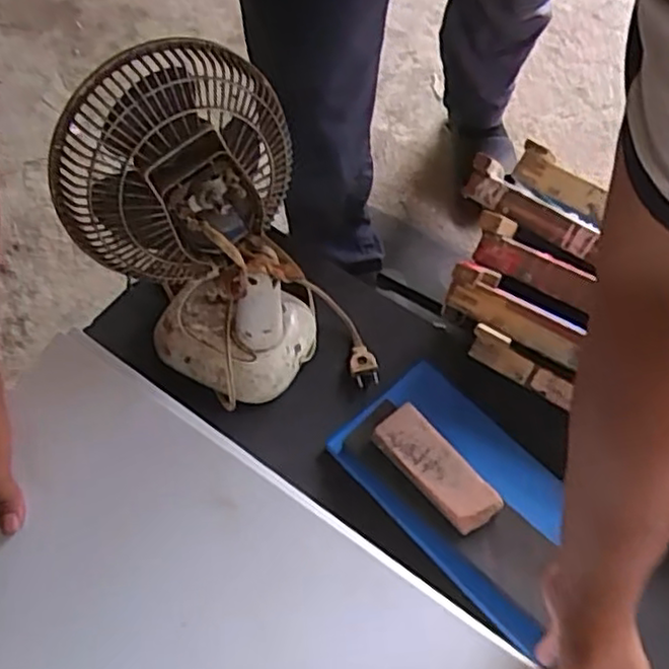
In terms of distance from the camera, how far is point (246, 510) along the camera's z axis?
60.9 cm

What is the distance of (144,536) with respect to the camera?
596 millimetres

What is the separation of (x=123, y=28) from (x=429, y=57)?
0.623 meters

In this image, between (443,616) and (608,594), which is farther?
(443,616)

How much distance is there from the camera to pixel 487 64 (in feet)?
3.373

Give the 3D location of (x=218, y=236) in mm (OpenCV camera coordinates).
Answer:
(-98, -83, 587)

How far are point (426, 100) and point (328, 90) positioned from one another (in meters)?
0.719

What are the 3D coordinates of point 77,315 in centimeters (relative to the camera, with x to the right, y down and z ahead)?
(-41.4, -3.0, 111.3)

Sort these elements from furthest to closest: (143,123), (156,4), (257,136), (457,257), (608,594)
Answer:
(156,4), (457,257), (257,136), (143,123), (608,594)

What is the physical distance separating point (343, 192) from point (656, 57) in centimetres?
58.0

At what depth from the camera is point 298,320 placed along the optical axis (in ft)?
2.550

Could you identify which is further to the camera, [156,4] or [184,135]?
[156,4]

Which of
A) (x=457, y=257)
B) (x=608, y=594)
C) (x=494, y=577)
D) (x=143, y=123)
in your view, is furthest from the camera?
(x=457, y=257)

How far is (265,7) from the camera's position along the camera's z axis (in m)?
0.650

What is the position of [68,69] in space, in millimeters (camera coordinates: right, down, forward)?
(-526, -524, 1359)

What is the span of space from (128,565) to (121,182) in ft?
1.039

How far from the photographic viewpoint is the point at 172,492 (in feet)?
2.015

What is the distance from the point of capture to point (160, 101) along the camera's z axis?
536 mm

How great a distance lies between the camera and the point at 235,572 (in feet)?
1.915

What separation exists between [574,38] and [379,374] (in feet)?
3.343

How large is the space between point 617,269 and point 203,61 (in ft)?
1.191

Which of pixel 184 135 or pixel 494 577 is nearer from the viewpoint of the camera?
pixel 184 135

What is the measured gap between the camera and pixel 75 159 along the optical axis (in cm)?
54.0
